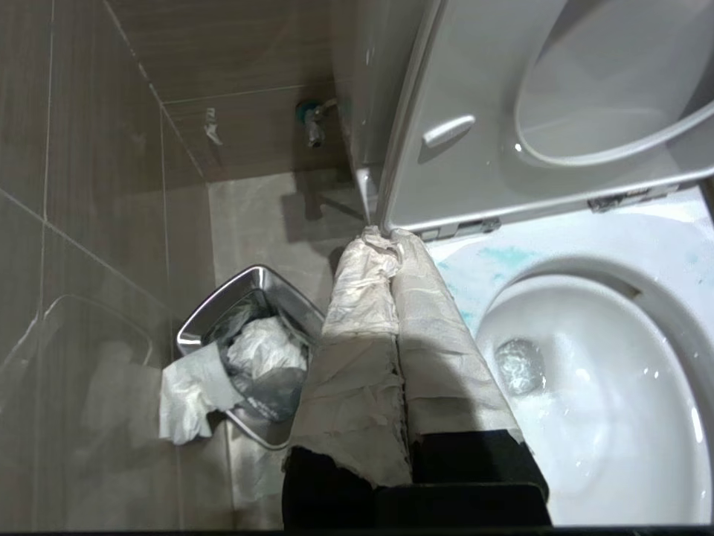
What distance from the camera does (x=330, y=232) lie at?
975 mm

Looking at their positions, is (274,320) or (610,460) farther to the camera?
(274,320)

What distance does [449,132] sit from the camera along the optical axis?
38.0cm

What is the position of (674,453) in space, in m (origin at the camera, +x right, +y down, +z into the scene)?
(0.367, 0.215, 0.562)

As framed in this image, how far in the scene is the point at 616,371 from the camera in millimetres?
626

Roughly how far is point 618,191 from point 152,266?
551 millimetres

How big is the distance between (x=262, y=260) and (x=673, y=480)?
73.0cm

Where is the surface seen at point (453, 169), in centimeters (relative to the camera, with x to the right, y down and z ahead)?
(8.5, -8.6, 43.1)

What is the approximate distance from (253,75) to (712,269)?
65.1cm

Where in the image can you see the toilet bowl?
(703, 350)

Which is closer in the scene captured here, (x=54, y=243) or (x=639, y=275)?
(x=54, y=243)

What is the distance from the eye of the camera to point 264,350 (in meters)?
0.747

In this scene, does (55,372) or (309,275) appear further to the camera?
(309,275)

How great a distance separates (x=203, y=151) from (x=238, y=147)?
2.54 inches

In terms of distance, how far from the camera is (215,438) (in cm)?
78.2

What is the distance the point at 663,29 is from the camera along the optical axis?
413 mm

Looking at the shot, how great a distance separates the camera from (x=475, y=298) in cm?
52.1

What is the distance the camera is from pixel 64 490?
0.329 m
